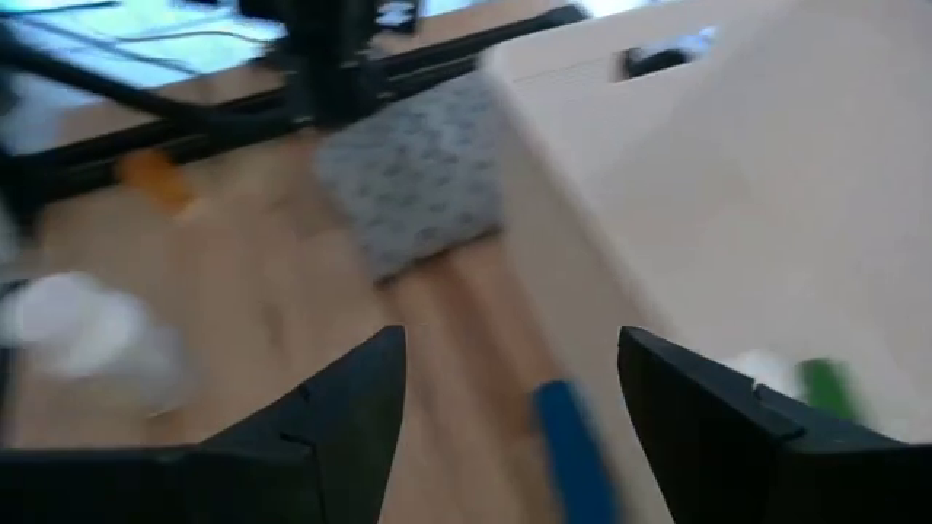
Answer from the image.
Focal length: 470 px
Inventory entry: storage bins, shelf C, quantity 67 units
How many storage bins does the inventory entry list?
The entry lists 67 units.
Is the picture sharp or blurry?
Mostly blurry, though the gripper fingers are fairly sharp
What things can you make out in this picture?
Gripper fingers, a white bin, a patterned grey item, a white bottle-like object, and blue, green and orange items
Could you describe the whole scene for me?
Two dark gripper fingers reach in from the bottom over a wooden surface. A large white bin fills the right side, with a patterned grey item beside it and a few blurry coloured objects around. Dark equipment and cables can be seen towards the top left.
Is the point at (575, 437) less than 60 centimeters from the gripper's fingertips?
yep
